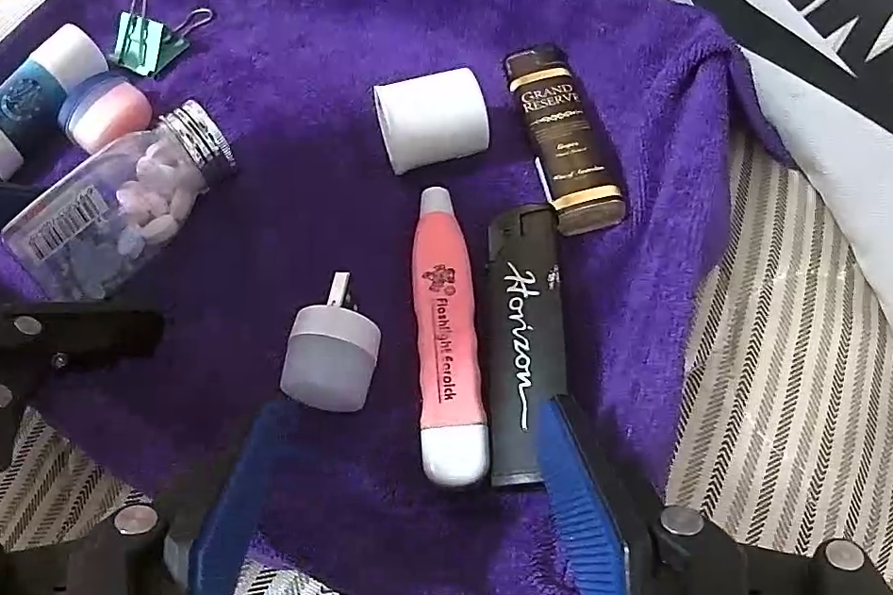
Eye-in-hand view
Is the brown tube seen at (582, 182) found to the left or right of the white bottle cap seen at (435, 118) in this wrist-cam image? right
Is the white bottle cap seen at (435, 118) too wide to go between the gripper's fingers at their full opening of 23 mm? yes
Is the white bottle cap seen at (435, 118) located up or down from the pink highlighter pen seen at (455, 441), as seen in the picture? up
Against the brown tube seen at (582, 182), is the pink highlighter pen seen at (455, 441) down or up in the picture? down
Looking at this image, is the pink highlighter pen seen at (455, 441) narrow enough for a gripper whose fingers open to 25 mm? yes
